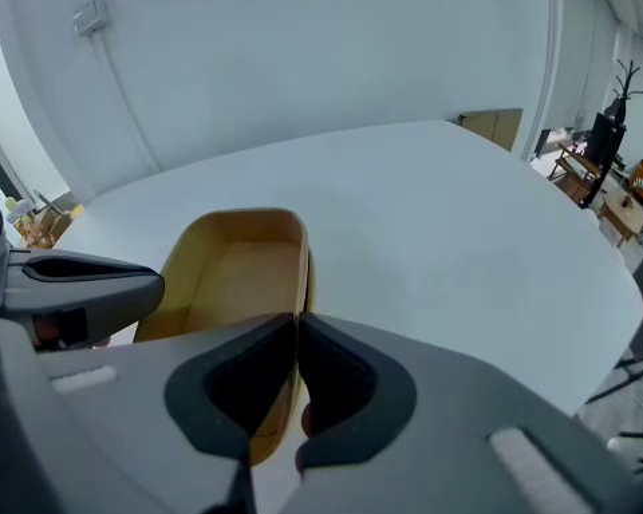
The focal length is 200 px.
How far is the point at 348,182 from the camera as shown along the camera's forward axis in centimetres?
30.7

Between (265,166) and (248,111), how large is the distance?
0.213 m

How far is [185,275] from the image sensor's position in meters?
0.150

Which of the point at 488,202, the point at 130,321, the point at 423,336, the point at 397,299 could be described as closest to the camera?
the point at 130,321

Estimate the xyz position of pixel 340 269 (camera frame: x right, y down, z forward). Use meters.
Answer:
(0.021, 0.014, 0.222)

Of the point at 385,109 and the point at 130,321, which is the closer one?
the point at 130,321

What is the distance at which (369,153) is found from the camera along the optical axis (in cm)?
35.7

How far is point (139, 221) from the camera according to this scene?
1.033 feet

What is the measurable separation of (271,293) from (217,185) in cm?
30.8

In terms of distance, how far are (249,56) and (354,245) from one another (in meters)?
0.505

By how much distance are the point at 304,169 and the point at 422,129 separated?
324mm

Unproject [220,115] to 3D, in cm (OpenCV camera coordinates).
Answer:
(-26.4, -36.4, 40.5)

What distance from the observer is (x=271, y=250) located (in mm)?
168

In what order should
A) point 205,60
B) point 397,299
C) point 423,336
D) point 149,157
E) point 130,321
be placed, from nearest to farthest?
point 130,321, point 423,336, point 397,299, point 205,60, point 149,157

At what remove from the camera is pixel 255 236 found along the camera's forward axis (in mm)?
170

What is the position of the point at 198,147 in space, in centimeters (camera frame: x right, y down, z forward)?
(-34.7, -30.0, 45.3)

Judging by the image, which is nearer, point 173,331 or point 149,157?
point 173,331

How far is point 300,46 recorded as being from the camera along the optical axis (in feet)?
1.060

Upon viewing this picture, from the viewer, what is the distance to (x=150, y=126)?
0.360 metres

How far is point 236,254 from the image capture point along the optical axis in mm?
170

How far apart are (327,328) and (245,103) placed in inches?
21.93

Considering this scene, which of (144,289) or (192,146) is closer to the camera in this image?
(144,289)

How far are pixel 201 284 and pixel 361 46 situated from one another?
63.4 centimetres
